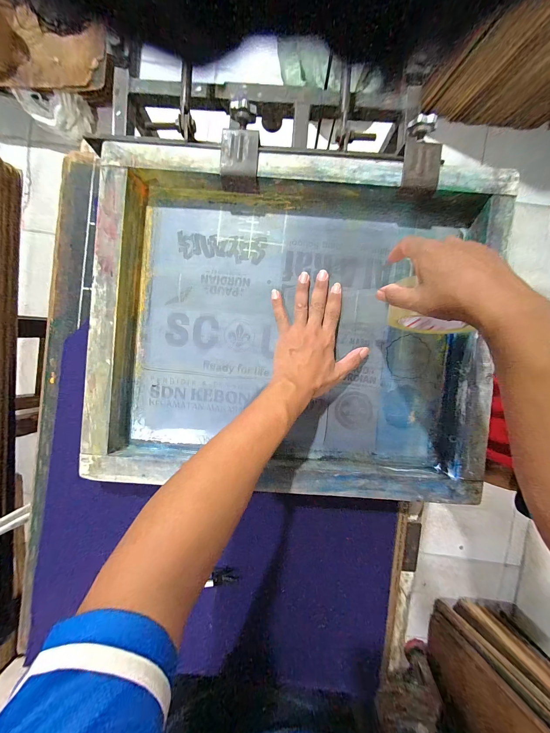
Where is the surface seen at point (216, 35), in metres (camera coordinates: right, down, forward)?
(-0.244, -1.389, 1.086)

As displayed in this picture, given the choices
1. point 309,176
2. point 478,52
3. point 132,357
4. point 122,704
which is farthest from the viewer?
point 478,52

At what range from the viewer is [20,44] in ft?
3.283

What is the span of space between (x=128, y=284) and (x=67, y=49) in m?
1.310

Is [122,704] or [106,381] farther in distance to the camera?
[106,381]

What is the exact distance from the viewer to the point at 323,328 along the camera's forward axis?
1.245ft

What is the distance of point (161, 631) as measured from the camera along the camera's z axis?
0.169 metres

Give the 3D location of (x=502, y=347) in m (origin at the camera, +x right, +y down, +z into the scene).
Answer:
(0.195, -0.017, 0.221)

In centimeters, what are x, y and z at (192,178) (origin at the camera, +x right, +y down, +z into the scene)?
(-11.8, -27.0, 37.0)

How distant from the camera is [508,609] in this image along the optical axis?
122.8 centimetres

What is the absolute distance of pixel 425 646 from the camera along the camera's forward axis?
3.951 feet

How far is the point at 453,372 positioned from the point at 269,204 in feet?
1.253

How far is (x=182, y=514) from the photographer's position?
0.683ft

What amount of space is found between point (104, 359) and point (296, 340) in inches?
10.63

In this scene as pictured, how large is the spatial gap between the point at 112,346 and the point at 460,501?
0.551m

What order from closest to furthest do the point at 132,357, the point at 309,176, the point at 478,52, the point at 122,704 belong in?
1. the point at 122,704
2. the point at 309,176
3. the point at 132,357
4. the point at 478,52

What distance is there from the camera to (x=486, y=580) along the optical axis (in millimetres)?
1255

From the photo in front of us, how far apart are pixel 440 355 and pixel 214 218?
41.1 centimetres

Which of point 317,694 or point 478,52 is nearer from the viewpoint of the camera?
point 317,694

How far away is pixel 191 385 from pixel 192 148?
0.334 metres

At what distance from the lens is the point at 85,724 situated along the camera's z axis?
0.413 feet

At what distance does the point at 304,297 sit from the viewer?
38.7 cm
